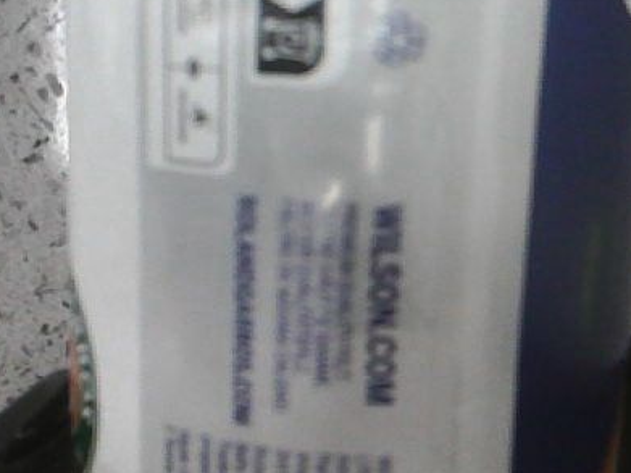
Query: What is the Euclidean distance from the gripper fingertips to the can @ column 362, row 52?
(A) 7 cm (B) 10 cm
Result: (A)
